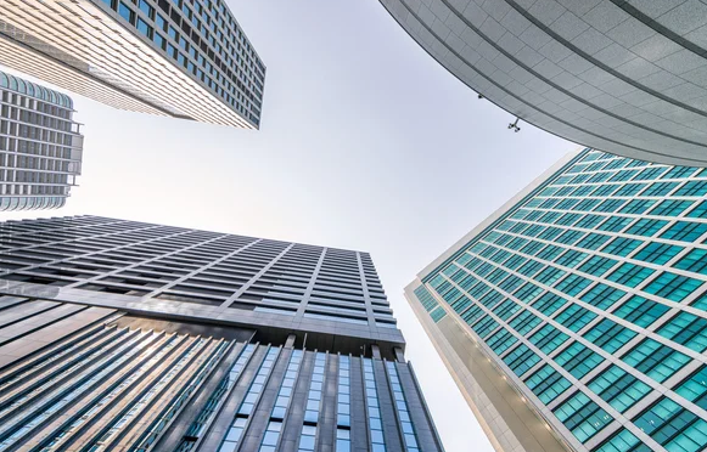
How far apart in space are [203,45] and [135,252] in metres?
32.0

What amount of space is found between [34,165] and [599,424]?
114m

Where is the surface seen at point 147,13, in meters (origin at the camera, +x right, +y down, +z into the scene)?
(-19.57, -20.20, 30.30)

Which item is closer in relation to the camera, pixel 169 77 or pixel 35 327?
pixel 35 327

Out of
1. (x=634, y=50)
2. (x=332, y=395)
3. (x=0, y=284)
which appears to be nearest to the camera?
(x=634, y=50)

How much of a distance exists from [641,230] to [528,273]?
1593cm

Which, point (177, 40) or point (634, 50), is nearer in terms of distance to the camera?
point (634, 50)

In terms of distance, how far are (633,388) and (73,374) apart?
142ft

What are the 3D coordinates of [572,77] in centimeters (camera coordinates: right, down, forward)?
(852, -579, 1227)

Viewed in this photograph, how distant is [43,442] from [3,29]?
47.4 metres

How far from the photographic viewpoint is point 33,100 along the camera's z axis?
74.5 metres

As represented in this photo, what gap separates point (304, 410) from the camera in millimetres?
21186

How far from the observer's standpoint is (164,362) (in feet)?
77.3

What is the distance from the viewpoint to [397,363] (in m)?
29.9

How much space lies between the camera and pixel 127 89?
54496 millimetres

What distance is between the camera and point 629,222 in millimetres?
46255

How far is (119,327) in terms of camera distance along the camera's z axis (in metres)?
28.2

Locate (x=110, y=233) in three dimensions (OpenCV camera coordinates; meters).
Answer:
(-44.43, 1.47, 58.15)

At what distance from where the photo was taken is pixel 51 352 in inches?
825

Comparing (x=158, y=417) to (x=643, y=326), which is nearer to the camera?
(x=158, y=417)

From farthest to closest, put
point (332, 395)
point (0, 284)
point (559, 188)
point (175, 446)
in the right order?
point (559, 188) → point (0, 284) → point (332, 395) → point (175, 446)

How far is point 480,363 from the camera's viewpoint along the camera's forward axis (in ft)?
155

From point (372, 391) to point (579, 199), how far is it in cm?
5973
